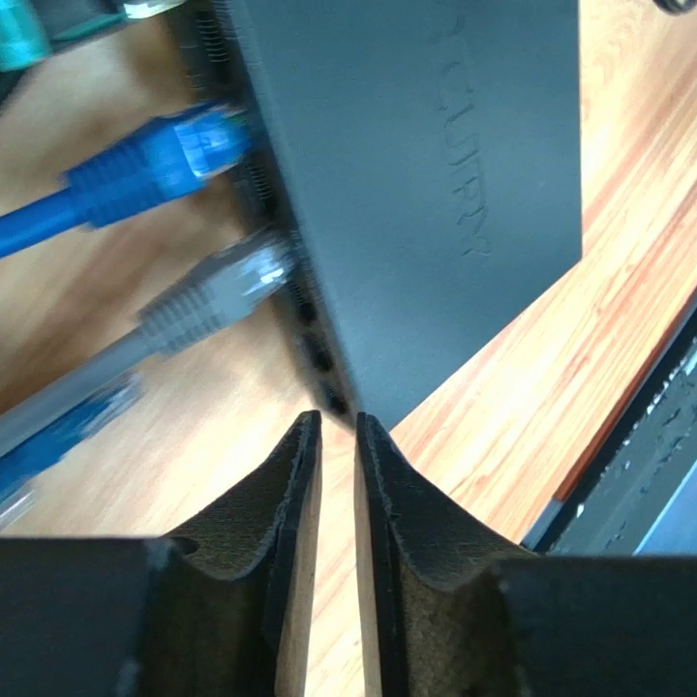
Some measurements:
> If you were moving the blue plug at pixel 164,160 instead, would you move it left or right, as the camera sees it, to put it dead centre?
right
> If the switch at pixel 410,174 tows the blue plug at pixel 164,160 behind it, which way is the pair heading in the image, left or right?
right
